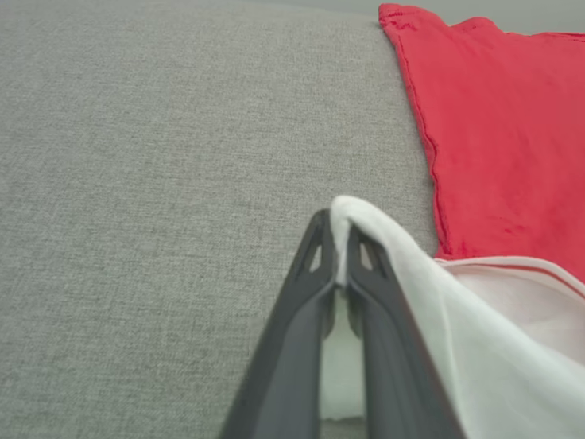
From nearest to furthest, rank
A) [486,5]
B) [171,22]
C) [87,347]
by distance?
[87,347], [171,22], [486,5]

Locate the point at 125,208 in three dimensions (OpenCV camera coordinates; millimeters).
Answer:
(-77, -5, 186)

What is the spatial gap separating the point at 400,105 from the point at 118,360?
8.03 inches

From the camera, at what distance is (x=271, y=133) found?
219 mm

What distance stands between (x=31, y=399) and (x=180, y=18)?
285mm

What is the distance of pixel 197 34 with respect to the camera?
293mm

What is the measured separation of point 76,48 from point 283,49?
14.7 centimetres

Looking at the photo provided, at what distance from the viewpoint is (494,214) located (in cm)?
18.1

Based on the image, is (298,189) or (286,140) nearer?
(298,189)

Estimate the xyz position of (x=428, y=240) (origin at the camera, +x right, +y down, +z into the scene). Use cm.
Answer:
(6.4, 1.0, 17.8)

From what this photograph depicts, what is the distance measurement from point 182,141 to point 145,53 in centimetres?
10.3

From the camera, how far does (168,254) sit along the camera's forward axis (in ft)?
0.566

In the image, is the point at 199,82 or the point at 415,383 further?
the point at 199,82

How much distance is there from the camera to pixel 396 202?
0.191 meters

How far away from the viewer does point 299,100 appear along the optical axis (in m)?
0.239

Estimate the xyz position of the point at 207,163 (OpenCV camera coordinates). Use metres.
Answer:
(-0.044, -0.029, 0.204)

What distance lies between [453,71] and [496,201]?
5.16 inches

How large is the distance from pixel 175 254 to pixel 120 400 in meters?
0.058

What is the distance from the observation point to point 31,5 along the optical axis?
0.335m

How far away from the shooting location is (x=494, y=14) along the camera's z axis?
1.817ft

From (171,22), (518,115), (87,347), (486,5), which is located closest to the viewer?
(87,347)

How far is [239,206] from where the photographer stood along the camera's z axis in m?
0.188

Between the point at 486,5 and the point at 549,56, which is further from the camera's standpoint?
the point at 486,5
